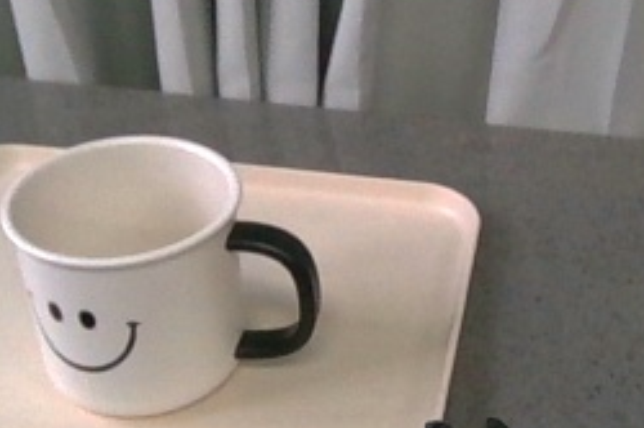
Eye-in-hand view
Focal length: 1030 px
- Please say whether the mug is narrow enough for gripper fingers that open to 7 cm.
- no
- Please say which way the mug must be moved horizontally for it to be centred in this photo.
- right
